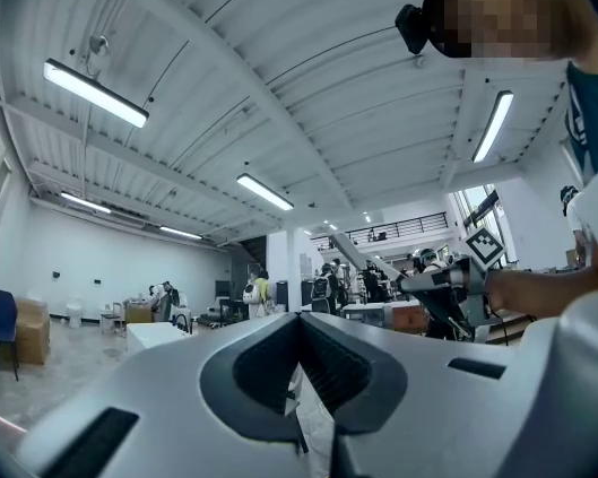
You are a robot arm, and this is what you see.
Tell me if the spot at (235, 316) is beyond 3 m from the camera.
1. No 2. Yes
2
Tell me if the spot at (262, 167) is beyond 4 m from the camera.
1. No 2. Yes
1
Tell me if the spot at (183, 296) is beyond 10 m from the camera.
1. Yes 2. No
2
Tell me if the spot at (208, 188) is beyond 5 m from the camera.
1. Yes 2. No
2
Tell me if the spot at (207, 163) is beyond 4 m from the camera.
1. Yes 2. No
2
